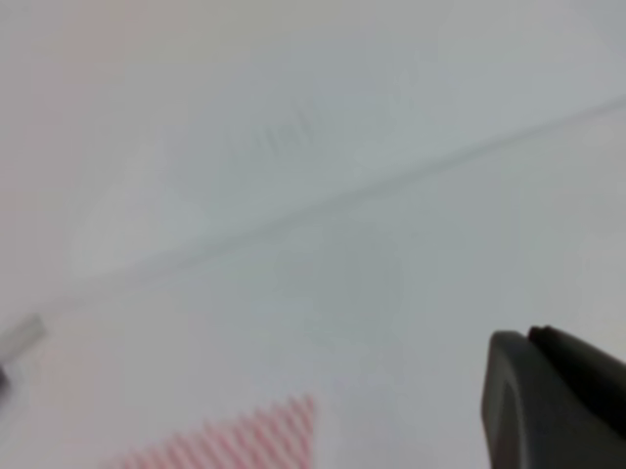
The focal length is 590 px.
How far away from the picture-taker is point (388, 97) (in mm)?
644

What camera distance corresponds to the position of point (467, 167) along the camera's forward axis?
2.297 ft

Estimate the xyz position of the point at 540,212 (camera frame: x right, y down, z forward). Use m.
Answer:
(0.238, -0.040, 0.598)

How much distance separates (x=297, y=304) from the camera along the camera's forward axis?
619 mm

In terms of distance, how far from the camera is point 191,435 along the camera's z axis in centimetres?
51.1

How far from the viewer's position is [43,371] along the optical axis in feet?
2.287

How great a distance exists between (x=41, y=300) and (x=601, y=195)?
2.041 feet

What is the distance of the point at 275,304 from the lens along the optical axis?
2.073 feet

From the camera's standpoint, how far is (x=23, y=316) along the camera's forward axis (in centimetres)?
71.9

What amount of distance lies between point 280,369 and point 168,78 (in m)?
0.309

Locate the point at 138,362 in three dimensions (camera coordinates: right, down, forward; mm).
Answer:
(-173, 116, 633)

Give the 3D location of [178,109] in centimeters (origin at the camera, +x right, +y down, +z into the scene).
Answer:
(-12.8, -14.8, 61.8)

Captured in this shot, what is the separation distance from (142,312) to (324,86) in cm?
33.9

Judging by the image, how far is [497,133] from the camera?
2.210 feet

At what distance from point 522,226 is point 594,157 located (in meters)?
0.127

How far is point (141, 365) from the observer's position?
0.625 m

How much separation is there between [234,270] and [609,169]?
421 millimetres

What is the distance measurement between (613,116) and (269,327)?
0.443 metres
